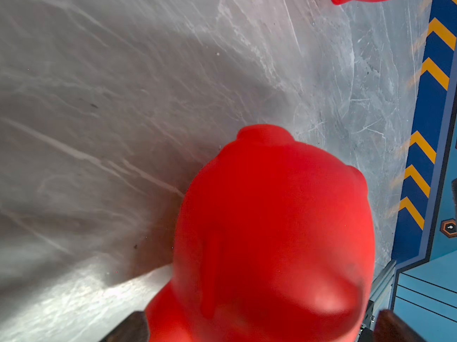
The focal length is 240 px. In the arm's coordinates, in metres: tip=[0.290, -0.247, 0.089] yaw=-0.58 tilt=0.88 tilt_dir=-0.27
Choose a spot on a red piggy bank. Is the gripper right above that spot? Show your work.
Red piggy bank: at (262, 301)
Where the gripper would land: (263, 323)
Error right in the picture ~ -0.007 m
Error up in the picture ~ 0.016 m
Picture right, in the arm's axes = (cos(yaw), sin(yaw)) = (cos(-0.58), sin(-0.58)) = (0.836, -0.548)
Picture up, in the arm's axes = (-sin(yaw), cos(yaw)) = (0.548, 0.836)
Move = error right * picture right + error up * picture up = -0.007 * (0.836, -0.548) + 0.016 * (0.548, 0.836) = (0.003, 0.017) m
Goal = tip + move = (0.290, -0.247) + (0.003, 0.017) = (0.293, -0.230) m
Distance to move = sqrt(0.003**2 + 0.017**2) = 0.017 m
Lined up (within 0.02 m)? 0.017 < 0.02, so yes
